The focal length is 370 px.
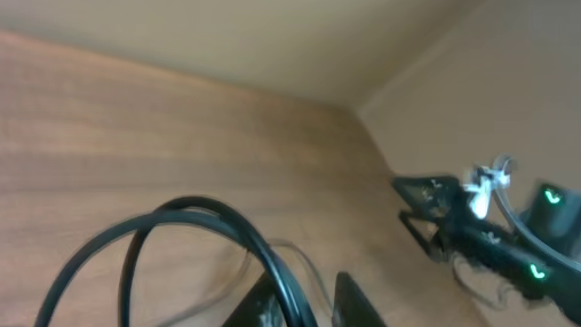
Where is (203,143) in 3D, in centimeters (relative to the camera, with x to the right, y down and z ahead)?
(-13.2, -3.1, 57.3)

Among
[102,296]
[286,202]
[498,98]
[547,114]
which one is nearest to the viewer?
[102,296]

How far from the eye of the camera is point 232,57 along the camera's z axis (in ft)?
2.267

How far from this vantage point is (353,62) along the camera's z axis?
0.868m

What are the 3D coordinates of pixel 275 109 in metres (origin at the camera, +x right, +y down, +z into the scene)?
(-0.031, -0.114, 0.781)

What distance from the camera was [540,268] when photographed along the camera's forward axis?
387mm

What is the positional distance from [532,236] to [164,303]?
1.345 feet

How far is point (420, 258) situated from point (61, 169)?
0.695 metres

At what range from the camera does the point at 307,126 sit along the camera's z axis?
32.60 inches

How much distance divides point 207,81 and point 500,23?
2.284 feet

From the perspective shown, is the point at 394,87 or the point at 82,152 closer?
the point at 82,152

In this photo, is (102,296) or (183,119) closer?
(102,296)

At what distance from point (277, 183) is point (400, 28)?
19.11 inches

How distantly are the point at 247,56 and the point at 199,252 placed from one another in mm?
398

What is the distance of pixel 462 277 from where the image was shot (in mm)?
881

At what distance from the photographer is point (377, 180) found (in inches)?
35.62

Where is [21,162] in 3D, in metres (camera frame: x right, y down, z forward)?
(-0.269, -0.001, 0.383)

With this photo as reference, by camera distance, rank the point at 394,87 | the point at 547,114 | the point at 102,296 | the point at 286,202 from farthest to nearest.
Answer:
the point at 394,87, the point at 547,114, the point at 286,202, the point at 102,296

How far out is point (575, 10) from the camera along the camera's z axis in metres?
0.754

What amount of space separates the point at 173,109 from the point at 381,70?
582 mm

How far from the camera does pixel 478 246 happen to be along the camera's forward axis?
43.5 centimetres

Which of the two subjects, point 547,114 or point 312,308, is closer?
point 312,308

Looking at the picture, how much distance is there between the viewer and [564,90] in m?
0.765
